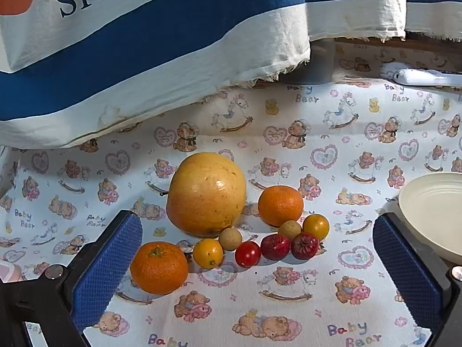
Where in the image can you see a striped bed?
I can't answer that: there isn't a striped bed in the photo.

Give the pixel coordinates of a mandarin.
x=159, y=268

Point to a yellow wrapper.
This photo doesn't show any yellow wrapper.

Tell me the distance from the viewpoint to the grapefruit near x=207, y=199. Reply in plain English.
Looks like 9.4 in.

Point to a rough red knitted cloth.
I don't see any rough red knitted cloth in this image.

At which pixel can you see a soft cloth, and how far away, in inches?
x=279, y=327, 6.6 in

